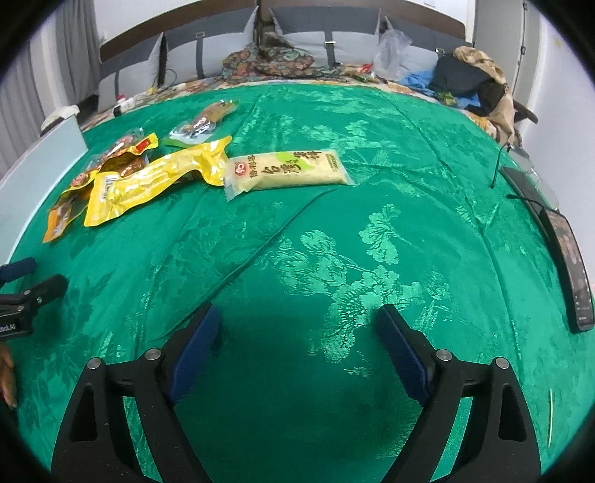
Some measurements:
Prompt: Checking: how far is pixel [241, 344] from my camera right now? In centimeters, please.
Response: Roughly 10.9 cm from the viewpoint.

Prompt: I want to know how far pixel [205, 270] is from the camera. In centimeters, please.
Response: About 13.5 cm.

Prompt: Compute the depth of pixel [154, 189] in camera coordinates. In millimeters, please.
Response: I'd estimate 174 mm.

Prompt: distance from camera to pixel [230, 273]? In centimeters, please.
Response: I'd estimate 13.4 cm.

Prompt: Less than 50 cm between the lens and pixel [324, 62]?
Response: Nope.

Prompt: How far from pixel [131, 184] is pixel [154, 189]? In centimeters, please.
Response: Roughly 2.8 cm.

